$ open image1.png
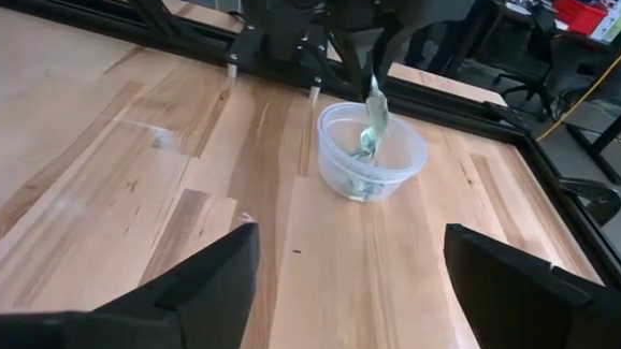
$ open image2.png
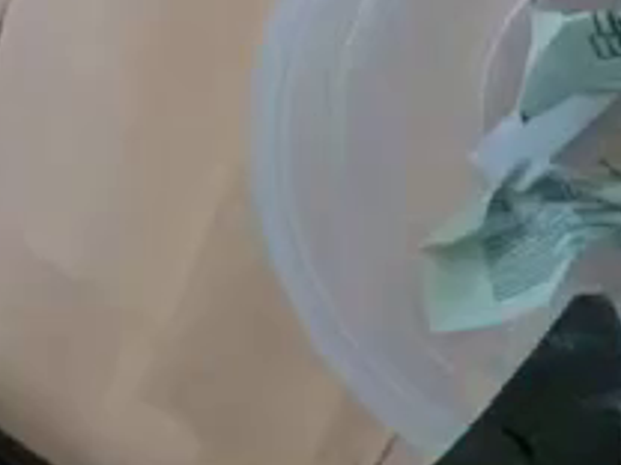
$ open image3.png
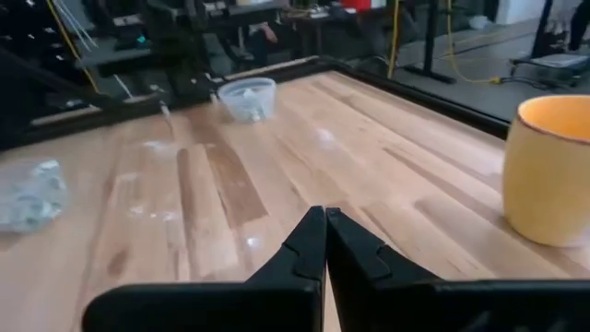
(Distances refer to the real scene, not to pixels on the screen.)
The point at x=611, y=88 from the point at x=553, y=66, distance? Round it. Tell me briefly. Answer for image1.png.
Roughly 43 cm.
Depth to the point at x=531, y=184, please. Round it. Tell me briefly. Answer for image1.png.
That's 43 cm.
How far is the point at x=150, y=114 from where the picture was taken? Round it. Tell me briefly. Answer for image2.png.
That's 23 cm.
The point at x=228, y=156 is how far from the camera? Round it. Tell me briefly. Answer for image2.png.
Looks like 22 cm.
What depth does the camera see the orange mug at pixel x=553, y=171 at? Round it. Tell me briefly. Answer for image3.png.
Maybe 20 cm.
